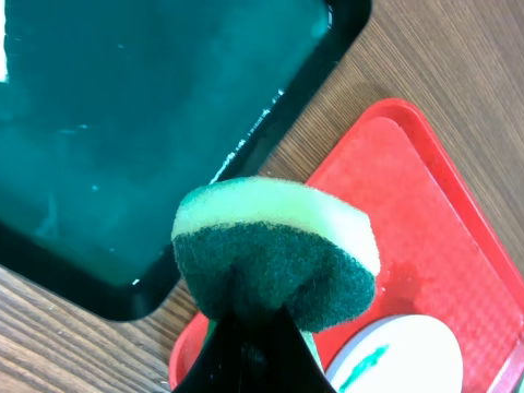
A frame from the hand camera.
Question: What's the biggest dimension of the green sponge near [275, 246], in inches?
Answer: around 1.9 in

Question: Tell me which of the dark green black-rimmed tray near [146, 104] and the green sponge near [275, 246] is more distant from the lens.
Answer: The more distant is the dark green black-rimmed tray.

